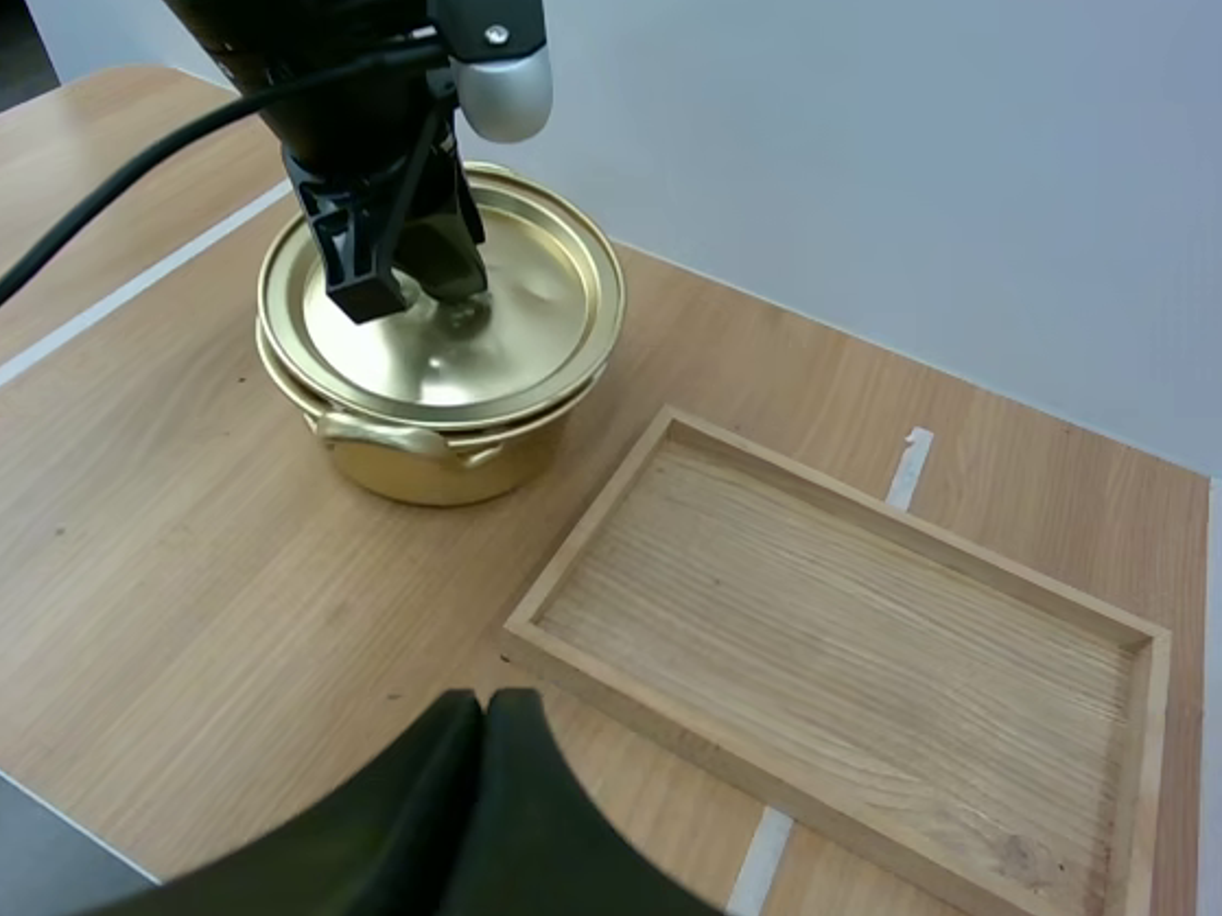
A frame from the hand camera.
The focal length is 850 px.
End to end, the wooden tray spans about 260 mm.
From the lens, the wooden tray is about 389 mm away.
